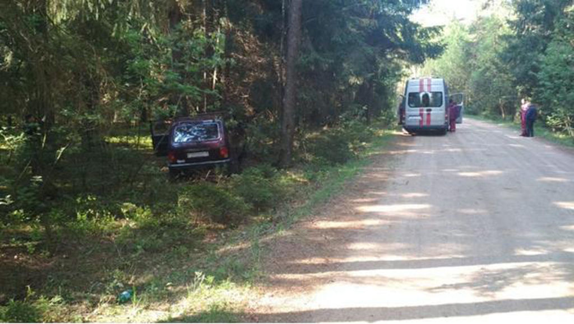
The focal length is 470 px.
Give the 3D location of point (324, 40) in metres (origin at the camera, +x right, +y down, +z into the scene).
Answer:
(1.43, -4.68, 18.22)

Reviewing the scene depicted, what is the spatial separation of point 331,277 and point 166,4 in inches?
170

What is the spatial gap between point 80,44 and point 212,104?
414 inches

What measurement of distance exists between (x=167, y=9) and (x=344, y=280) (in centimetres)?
444

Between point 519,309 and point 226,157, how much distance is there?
9.32m

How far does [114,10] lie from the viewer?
21.3 ft

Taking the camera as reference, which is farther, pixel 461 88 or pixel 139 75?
pixel 461 88

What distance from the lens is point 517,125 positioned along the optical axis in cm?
3622

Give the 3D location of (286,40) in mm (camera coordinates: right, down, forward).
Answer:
(-10, -4361, 16984)

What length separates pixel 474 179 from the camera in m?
11.7

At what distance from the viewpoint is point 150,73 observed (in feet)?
37.5

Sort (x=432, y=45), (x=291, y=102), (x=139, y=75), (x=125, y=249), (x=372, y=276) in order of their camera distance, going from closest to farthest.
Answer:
(x=372, y=276) < (x=125, y=249) < (x=139, y=75) < (x=291, y=102) < (x=432, y=45)

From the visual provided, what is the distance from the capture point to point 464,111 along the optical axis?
68.7 meters

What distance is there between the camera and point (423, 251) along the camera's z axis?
6652mm

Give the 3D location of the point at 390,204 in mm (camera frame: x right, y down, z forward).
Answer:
(2074, 854, 9500)

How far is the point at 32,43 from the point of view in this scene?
5.71 metres

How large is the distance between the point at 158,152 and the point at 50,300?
8.48 meters

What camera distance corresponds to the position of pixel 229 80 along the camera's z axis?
17.6 metres

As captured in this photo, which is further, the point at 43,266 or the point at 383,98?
the point at 383,98

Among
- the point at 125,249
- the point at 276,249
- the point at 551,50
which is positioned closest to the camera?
the point at 276,249

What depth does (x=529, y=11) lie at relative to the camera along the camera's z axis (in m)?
31.2

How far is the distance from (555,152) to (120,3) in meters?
15.8

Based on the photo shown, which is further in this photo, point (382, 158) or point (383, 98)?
point (383, 98)
